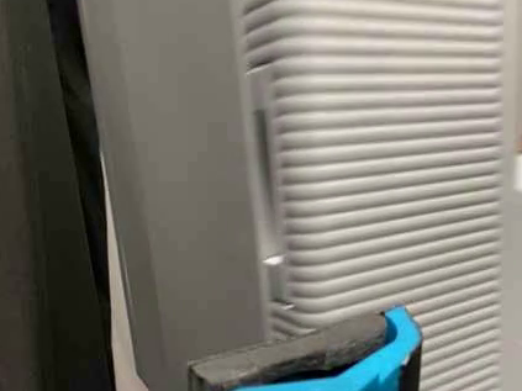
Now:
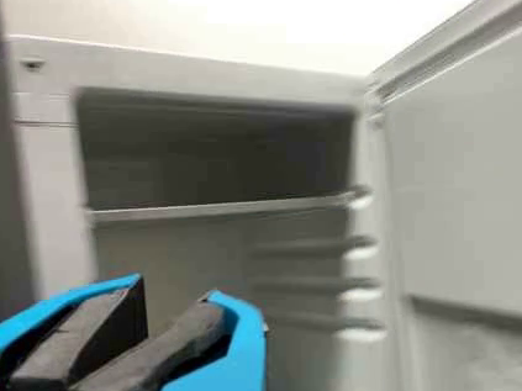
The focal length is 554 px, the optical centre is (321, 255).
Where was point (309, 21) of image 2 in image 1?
out of view
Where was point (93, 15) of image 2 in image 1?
out of view
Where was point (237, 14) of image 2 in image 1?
out of view
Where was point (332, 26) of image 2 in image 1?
out of view
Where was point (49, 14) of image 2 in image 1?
out of view
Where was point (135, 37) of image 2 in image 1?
out of view
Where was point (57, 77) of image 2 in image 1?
out of view
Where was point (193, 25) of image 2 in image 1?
out of view
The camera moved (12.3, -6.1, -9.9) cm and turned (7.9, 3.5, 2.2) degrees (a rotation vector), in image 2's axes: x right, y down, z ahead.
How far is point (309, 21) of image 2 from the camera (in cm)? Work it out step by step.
Same point in image 1: out of view, so can't triangulate
Depth by eye: about 53.0 cm
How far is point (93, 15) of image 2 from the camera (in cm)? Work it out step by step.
Same point in image 1: out of view, so can't triangulate
Depth by eye: about 47.6 cm
